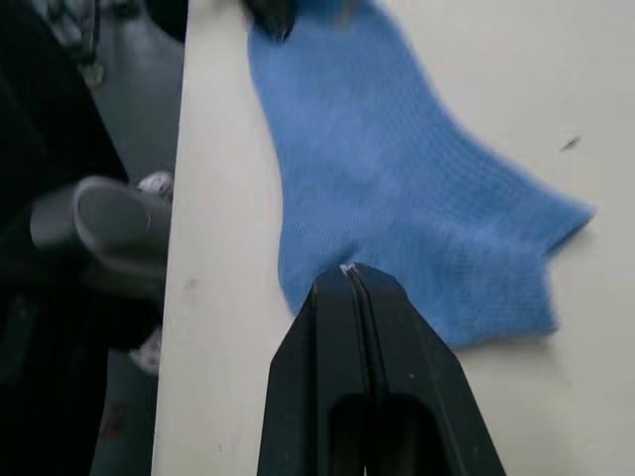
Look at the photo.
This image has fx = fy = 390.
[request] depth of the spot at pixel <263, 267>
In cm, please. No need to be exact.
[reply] Looks like 14 cm.
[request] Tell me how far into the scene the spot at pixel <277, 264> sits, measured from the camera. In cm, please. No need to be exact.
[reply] Roughly 14 cm.
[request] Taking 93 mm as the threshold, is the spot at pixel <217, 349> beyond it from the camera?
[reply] yep
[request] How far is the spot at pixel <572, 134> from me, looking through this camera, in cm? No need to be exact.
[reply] About 16 cm from the camera.
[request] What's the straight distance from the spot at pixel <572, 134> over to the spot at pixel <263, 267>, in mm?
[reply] roughly 137 mm
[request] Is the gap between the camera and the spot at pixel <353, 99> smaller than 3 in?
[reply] nope
